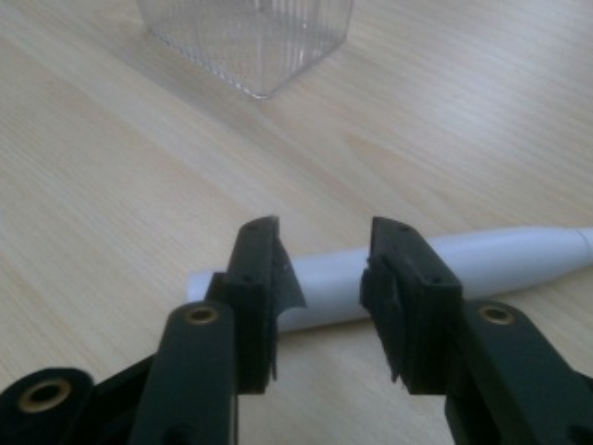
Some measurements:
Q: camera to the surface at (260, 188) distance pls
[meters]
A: 0.185
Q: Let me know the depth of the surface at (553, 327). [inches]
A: 6.2
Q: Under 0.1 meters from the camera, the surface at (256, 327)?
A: Yes.
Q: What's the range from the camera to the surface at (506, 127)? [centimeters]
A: 21.4
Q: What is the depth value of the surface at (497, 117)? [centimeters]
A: 21.8
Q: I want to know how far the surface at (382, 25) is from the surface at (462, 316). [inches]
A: 9.3
